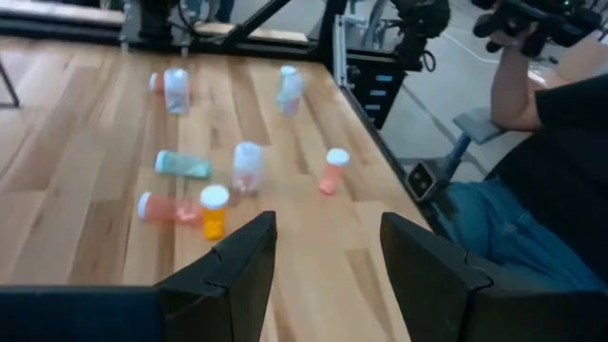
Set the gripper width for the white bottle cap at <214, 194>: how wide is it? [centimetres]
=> 2.7
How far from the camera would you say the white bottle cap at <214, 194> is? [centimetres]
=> 29.3
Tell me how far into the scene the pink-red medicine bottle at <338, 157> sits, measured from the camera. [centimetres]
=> 37.3
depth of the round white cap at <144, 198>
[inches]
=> 12.8
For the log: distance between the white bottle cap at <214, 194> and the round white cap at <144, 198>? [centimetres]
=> 8.9
